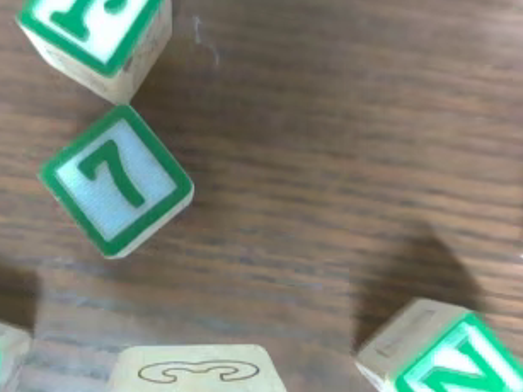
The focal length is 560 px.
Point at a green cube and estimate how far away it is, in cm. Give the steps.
Position in the image: (114, 178)
Opposite edges: (80, 135), (157, 229)
Span in the image = √((157 - 80)² + (229 - 135)²) = 122 px
Actual span ≈ 3.1 cm
Distance = focal length · actual span / span in the image = 560 · 3.1 / 122 = 14.2 cm
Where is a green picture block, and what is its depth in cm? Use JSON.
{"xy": [452, 380], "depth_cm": 14.4}
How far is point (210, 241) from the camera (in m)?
0.17
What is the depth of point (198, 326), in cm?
17.3
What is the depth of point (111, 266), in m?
0.17
